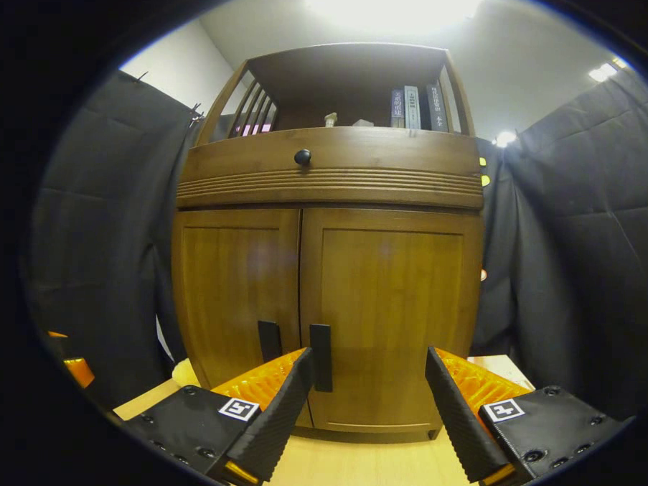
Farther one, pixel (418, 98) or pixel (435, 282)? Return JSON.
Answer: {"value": "pixel (418, 98)"}
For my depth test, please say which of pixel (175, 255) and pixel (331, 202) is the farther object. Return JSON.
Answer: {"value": "pixel (175, 255)"}
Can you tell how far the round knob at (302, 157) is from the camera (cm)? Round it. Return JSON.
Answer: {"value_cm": 32}
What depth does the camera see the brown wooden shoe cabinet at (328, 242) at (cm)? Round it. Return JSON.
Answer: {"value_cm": 33}
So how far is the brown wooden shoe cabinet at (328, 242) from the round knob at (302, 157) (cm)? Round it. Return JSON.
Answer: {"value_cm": 15}
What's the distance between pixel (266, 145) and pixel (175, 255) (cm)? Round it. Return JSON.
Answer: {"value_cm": 29}
